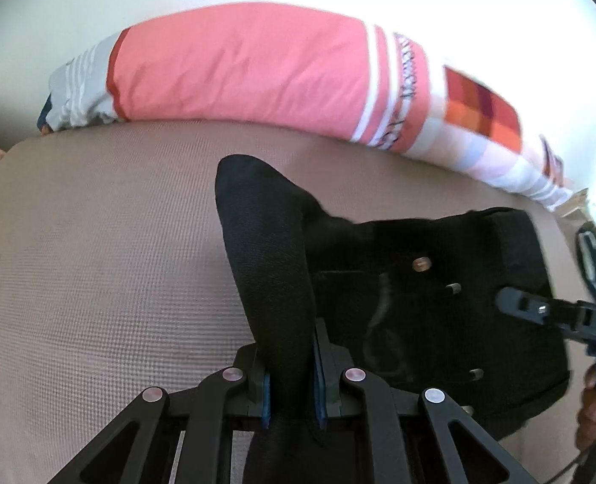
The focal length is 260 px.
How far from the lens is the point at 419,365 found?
5.70 inches

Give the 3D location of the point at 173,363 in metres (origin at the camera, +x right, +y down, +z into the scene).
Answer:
(-0.081, 0.078, 0.142)

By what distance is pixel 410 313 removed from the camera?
0.159 meters

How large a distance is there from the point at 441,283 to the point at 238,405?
0.517 feet

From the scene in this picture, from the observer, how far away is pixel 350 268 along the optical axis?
17.3 centimetres

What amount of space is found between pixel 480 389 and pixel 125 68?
44.5cm

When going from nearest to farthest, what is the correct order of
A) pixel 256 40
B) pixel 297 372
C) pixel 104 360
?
pixel 297 372 → pixel 104 360 → pixel 256 40

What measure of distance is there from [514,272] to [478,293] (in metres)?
0.035

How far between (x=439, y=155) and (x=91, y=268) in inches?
16.03

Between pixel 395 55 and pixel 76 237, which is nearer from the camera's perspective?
pixel 76 237

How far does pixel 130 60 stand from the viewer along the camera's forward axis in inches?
7.65

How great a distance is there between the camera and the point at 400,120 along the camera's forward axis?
0.260m

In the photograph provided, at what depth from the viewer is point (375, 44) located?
0.220m

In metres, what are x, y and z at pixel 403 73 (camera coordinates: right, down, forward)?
(0.118, -0.189, 0.229)

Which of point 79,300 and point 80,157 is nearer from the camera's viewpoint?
point 79,300

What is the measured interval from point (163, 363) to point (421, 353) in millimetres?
170

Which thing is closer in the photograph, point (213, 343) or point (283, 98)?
point (213, 343)

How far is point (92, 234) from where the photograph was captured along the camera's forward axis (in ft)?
0.568

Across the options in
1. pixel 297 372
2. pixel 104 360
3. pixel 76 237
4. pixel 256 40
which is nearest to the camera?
pixel 297 372

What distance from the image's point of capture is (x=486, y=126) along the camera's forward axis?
258 mm

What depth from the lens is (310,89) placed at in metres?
0.243

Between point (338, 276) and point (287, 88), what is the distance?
20.3cm

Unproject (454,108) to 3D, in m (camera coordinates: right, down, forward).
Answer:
(0.191, -0.165, 0.246)
